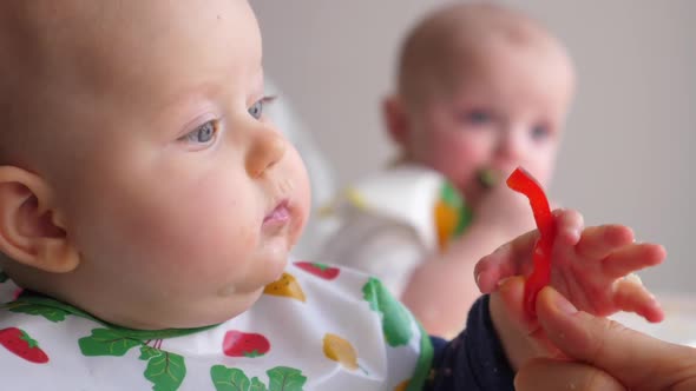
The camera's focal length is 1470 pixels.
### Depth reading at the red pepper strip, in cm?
Estimated at 65.5 cm.

